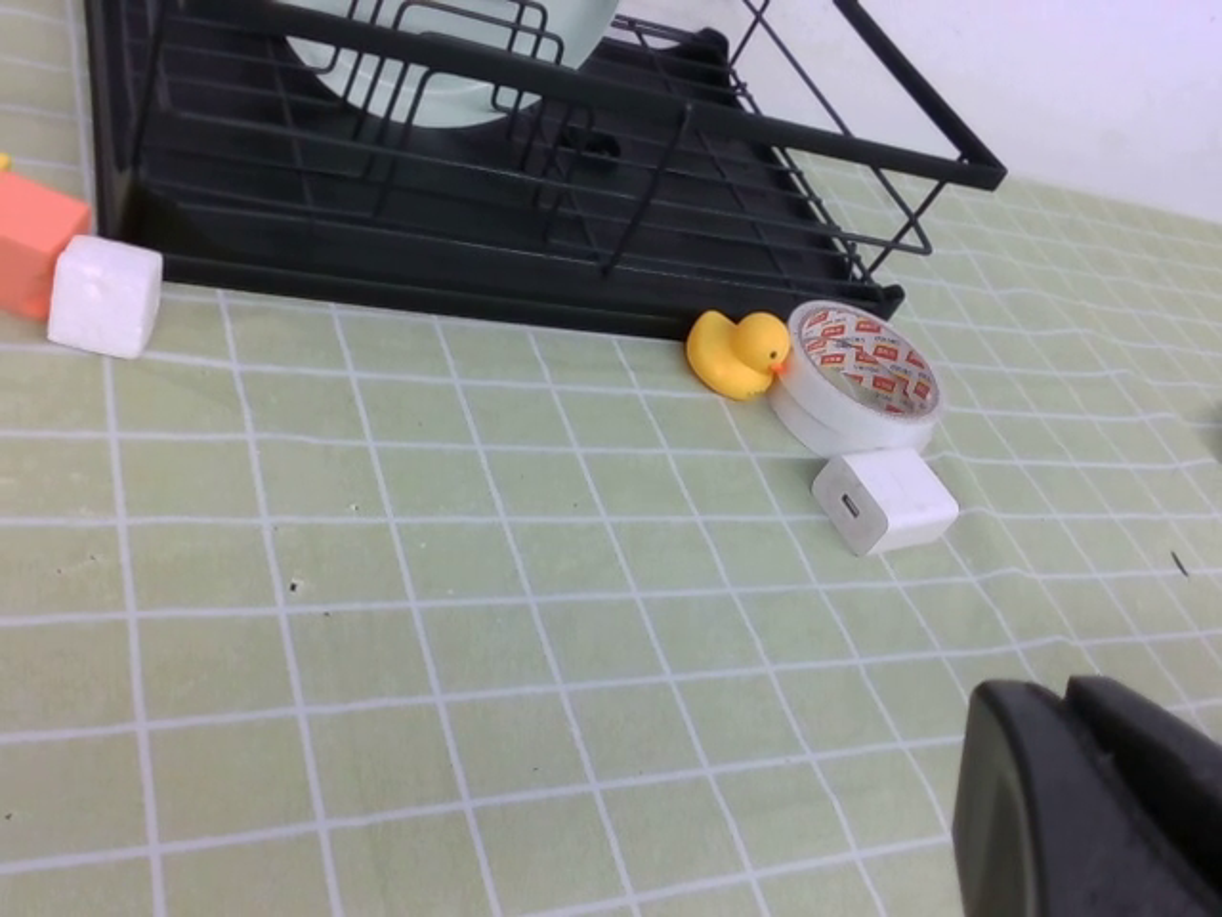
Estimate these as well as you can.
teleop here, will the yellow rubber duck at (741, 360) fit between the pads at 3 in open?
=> Yes
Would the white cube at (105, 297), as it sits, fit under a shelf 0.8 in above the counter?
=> No
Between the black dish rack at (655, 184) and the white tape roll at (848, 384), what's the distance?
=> ~7.0 in
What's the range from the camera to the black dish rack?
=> ~20.9 in
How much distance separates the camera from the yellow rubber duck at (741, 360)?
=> ~23.1 in
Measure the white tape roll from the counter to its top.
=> ~1.4 in
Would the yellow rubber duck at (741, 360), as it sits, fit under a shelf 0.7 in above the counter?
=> No
